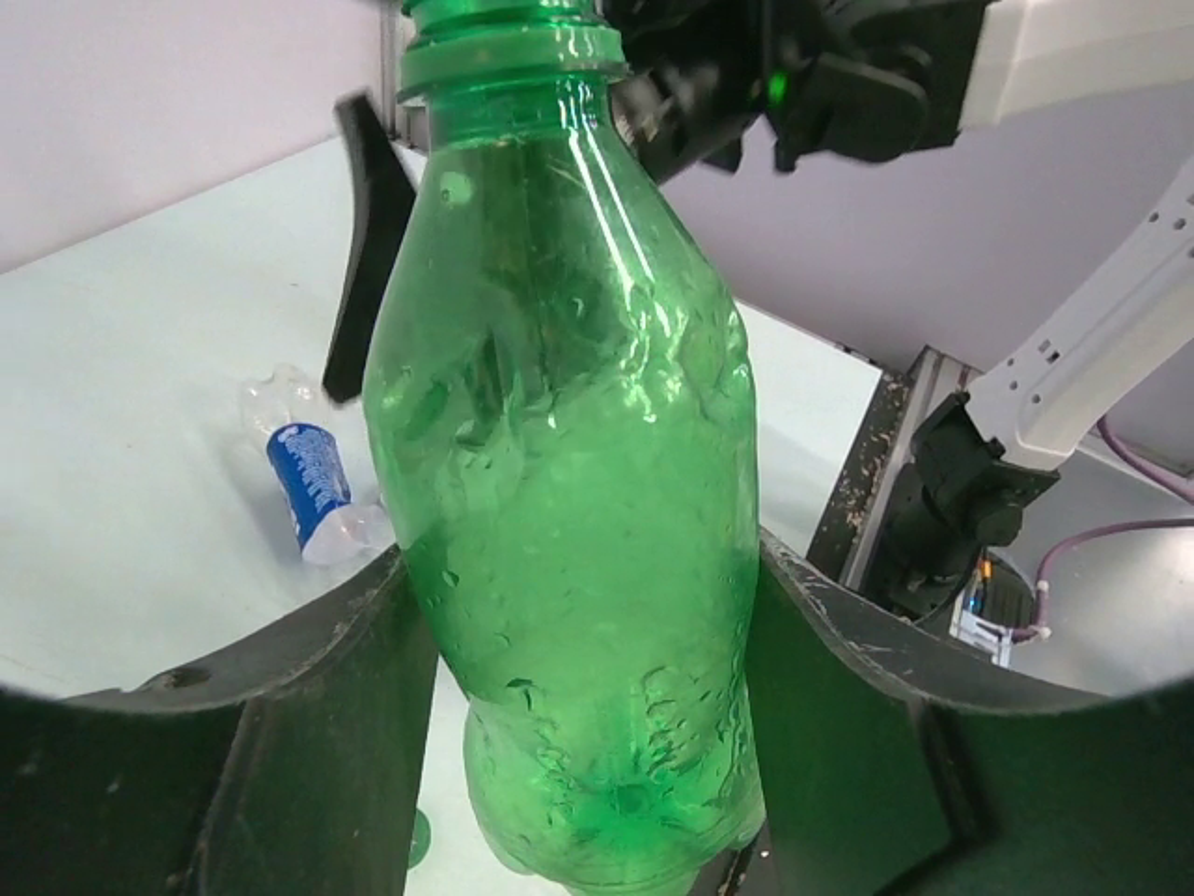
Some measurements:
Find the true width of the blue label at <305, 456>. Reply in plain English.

Something like 3.8 cm.

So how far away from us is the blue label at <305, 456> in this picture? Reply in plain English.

Maybe 46.8 cm.

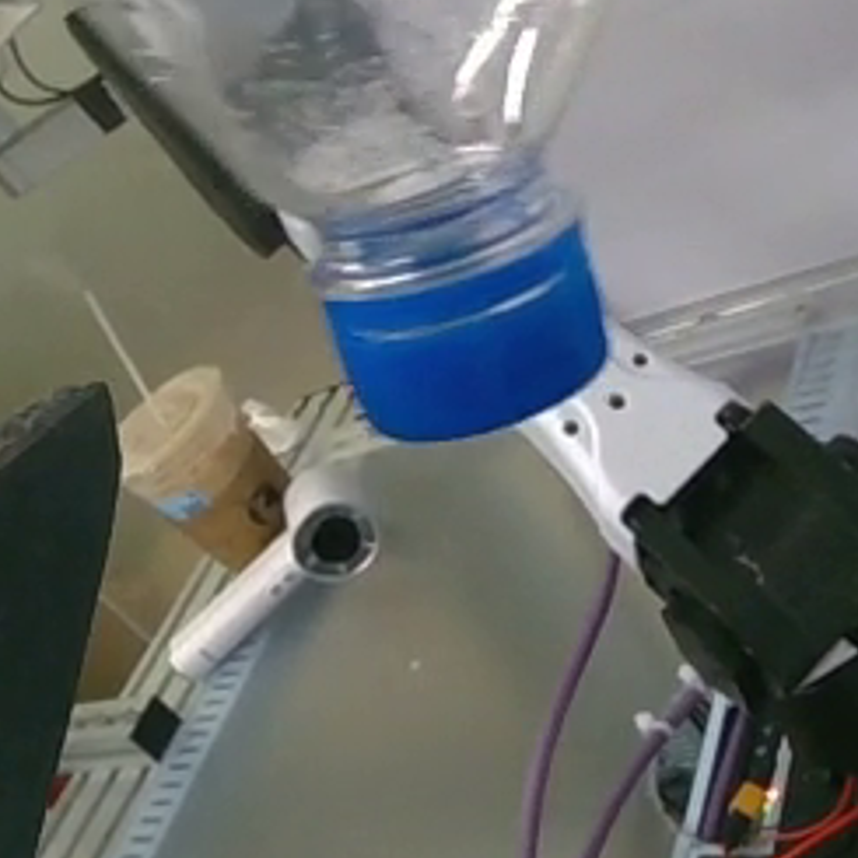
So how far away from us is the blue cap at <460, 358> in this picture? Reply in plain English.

Maybe 14.4 cm.

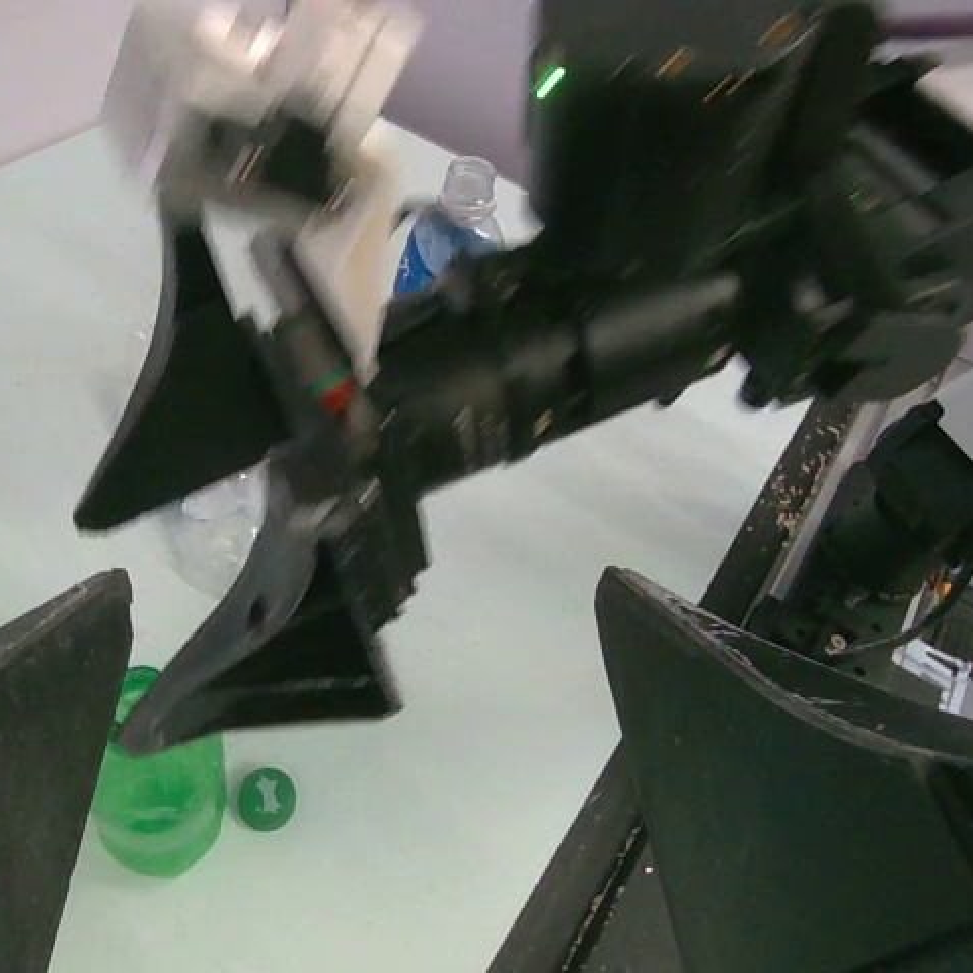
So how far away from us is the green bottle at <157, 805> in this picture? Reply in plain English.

Maybe 30.4 cm.

